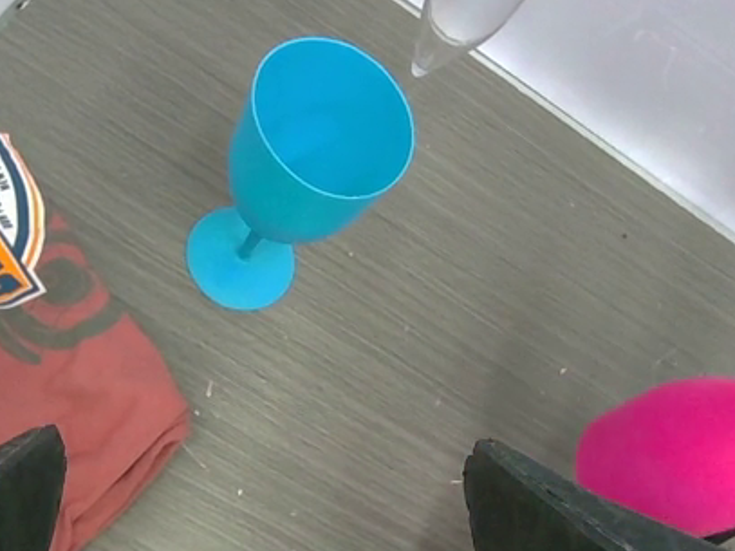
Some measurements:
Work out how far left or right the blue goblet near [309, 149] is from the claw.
Right by 0.022 meters.

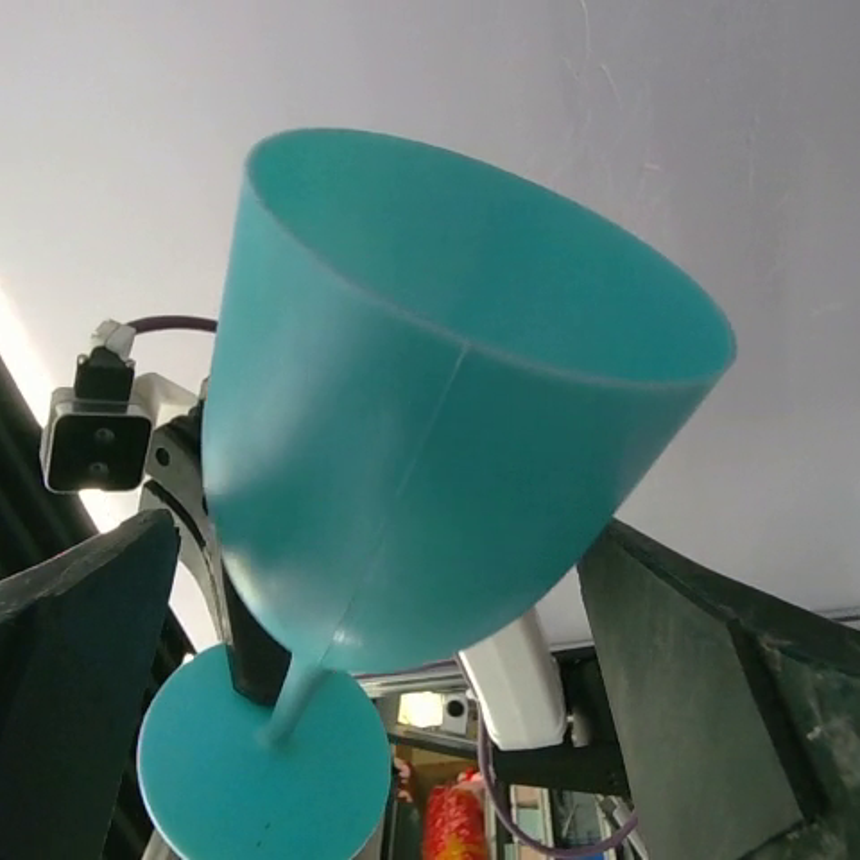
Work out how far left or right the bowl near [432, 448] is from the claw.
Right by 0.009 meters.

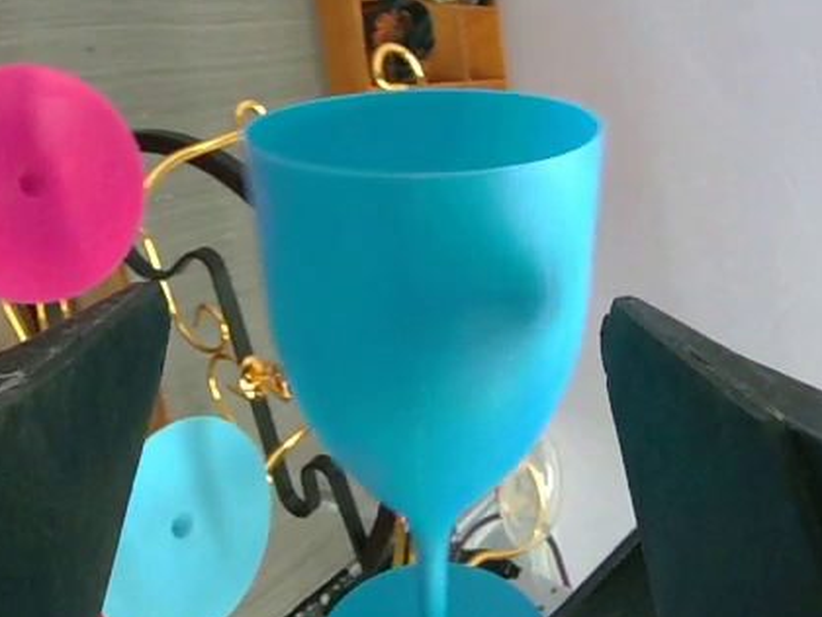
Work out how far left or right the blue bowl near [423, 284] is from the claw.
Right by 0.008 meters.

